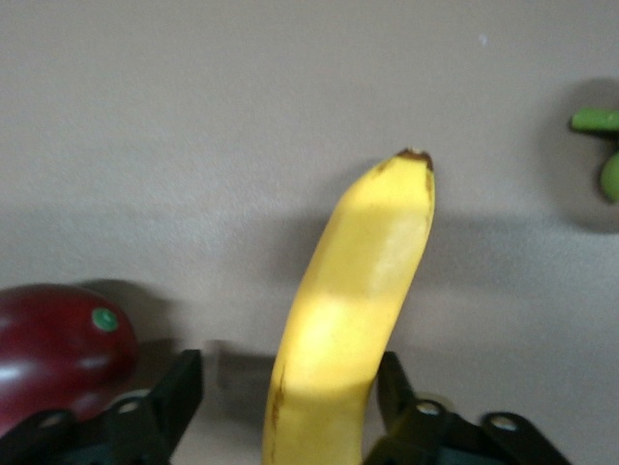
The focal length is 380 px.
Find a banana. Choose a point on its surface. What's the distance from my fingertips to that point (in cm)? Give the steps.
Where the fingertips would meet: at (289, 378), depth ≈ 16.4 cm
Banana: at (355, 283), depth ≈ 12.6 cm
Forward = object depth − fingertip depth = 12.6 − 16.4 = -3.8 cm
Right of the fingertips ≈ 2.5 cm
Down from the fingertips ≈ -4.7 cm
Straight-line distance = √(forward² + right² + down²) = √((-3.8)² + 2.5² + (-4.7)²) = 6.5 cm
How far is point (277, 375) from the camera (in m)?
0.130
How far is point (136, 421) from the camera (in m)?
0.104
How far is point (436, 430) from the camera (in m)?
0.101
